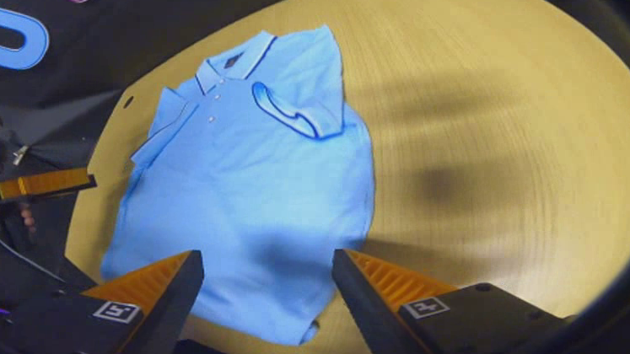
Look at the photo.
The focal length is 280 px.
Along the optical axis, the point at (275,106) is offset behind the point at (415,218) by 9.0 cm.
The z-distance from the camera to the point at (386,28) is 28.5 cm.
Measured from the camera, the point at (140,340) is 5.5 cm away.
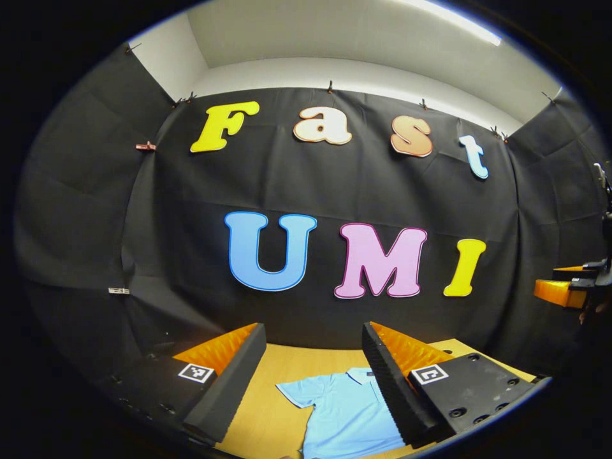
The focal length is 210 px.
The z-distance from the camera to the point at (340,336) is 73.4 cm.
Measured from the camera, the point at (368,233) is 71.5 cm away.
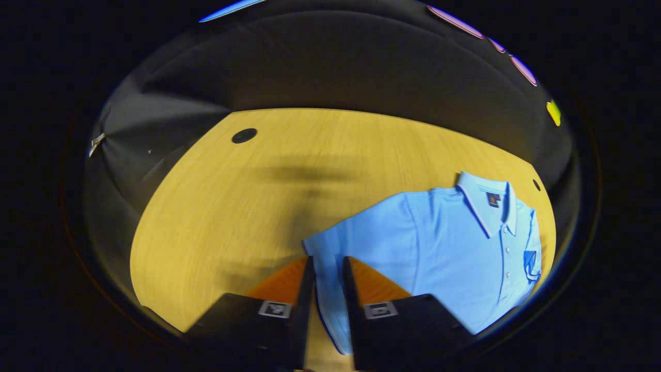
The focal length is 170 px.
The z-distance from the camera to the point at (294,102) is 30.7 cm.
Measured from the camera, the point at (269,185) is 19.6 cm away.
